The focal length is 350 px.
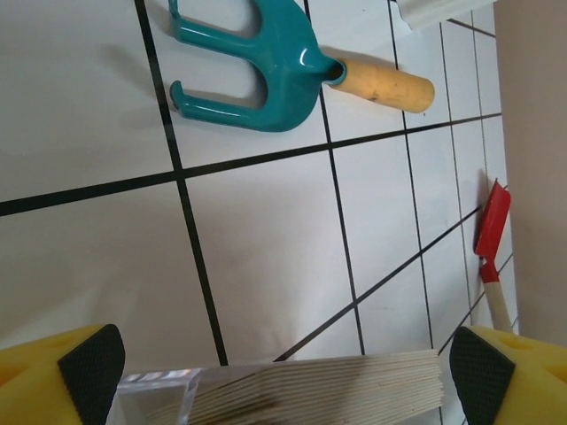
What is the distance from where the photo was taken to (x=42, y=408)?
65mm

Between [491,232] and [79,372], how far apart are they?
0.431m

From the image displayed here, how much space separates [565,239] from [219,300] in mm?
556

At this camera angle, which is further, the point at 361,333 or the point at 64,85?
the point at 361,333

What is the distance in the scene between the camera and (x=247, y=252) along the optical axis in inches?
6.40

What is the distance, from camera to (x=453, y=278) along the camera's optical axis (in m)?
0.341

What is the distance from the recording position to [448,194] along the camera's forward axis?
1.104 feet

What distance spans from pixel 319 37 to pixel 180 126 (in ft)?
0.362

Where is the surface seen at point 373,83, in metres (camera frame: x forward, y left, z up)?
(0.209, -0.055, 0.078)

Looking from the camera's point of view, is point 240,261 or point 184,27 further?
point 240,261

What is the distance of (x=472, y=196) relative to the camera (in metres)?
0.384

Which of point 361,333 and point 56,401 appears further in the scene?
point 361,333

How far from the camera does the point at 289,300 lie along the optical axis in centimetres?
18.2

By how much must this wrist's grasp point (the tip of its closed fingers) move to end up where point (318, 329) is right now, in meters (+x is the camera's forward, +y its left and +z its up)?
(0.104, -0.019, -0.031)

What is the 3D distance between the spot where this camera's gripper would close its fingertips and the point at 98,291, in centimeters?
6.8

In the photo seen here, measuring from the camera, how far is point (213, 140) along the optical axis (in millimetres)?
150

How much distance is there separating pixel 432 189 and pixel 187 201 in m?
0.241

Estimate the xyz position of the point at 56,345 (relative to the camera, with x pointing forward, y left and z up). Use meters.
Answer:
(0.077, 0.050, -0.029)

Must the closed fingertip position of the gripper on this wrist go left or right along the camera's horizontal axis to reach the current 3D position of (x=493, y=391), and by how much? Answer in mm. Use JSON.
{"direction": "right", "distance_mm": 45}

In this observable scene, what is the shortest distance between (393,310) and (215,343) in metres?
0.156

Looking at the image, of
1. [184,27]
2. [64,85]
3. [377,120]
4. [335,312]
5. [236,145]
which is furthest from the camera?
[377,120]

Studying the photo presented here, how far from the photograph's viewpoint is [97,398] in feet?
0.272

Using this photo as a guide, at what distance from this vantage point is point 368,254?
23.4cm

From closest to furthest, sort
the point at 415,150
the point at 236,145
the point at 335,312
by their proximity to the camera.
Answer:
the point at 236,145
the point at 335,312
the point at 415,150

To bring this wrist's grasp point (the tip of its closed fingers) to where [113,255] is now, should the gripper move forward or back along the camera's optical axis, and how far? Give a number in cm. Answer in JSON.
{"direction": "forward", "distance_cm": 2.7}

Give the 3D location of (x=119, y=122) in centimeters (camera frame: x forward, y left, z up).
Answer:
(12.3, 5.7, 3.2)

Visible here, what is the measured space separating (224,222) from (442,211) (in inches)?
9.64
